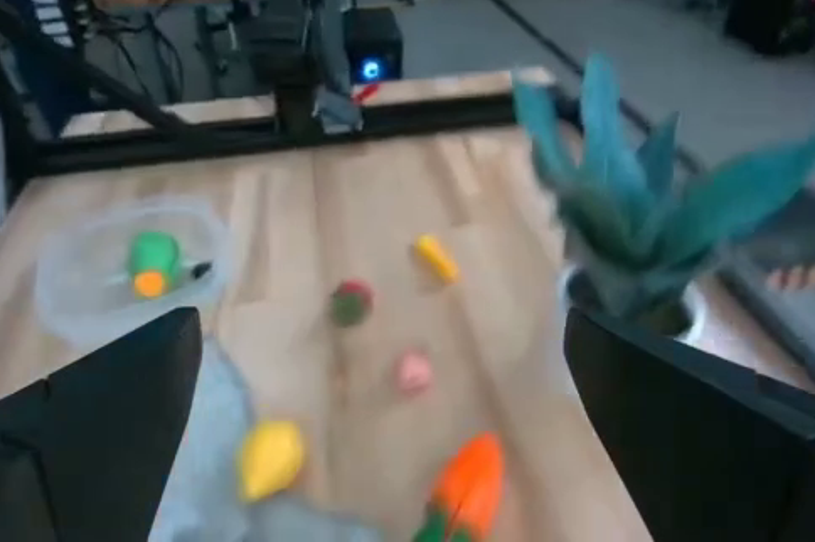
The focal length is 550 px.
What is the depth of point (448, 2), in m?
4.00
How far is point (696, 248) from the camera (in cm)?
29.9
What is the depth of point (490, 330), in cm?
46.6
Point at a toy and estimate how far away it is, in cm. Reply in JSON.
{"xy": [273, 448], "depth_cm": 35.0}
